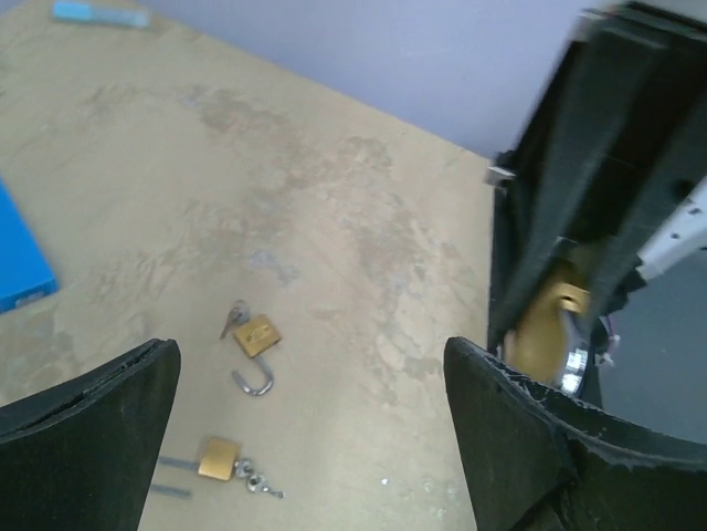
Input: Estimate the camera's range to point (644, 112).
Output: 176 millimetres
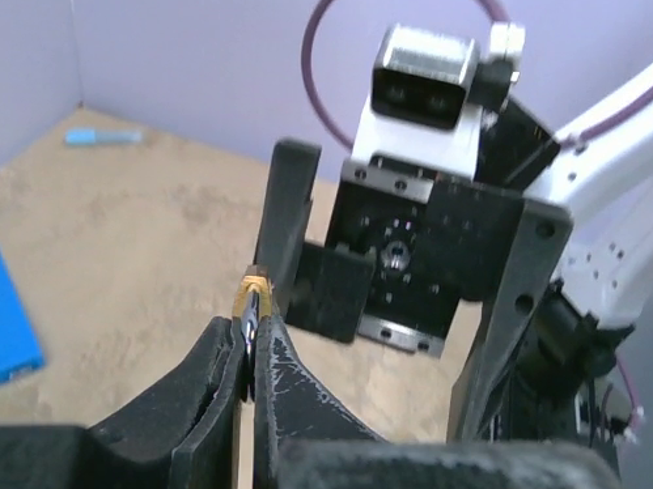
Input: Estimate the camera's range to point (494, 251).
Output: 266 millimetres
